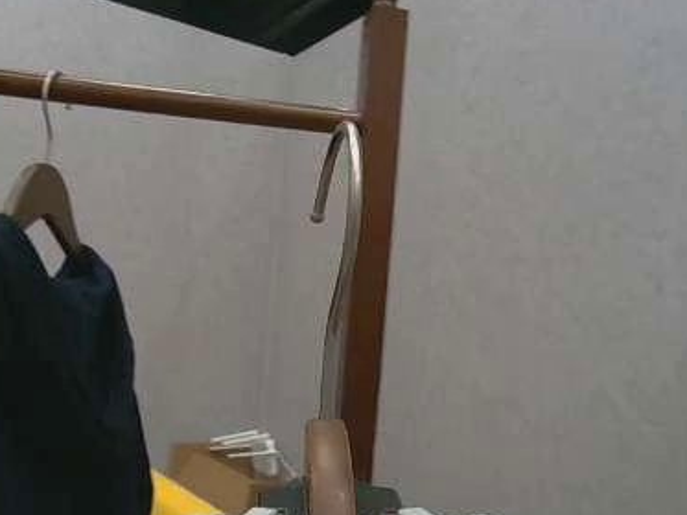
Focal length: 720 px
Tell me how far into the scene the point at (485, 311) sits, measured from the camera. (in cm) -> 136.9
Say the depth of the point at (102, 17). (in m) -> 2.275
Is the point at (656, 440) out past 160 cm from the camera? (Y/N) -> N
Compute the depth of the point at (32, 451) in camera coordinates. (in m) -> 0.544
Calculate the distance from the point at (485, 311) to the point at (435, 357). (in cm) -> 13.4
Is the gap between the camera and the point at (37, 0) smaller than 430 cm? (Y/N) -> Y
